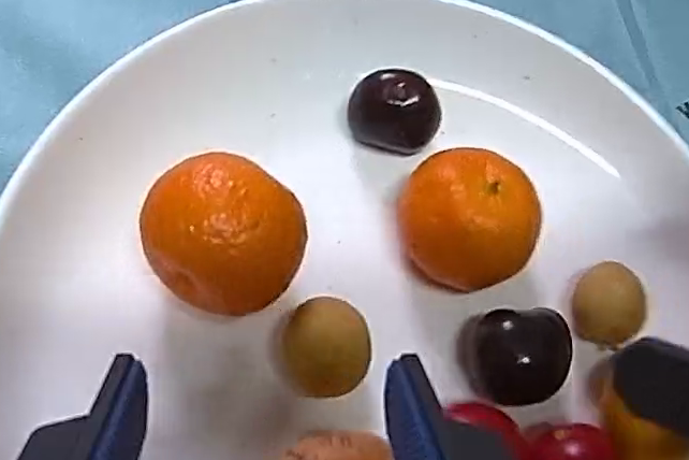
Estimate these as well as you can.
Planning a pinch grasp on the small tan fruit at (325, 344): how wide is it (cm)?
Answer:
2.5 centimeters
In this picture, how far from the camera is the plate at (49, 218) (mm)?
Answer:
188 millimeters
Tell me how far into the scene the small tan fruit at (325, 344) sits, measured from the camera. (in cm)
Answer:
17.3 centimeters
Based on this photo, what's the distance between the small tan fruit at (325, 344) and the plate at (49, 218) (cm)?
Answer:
8.7 centimeters
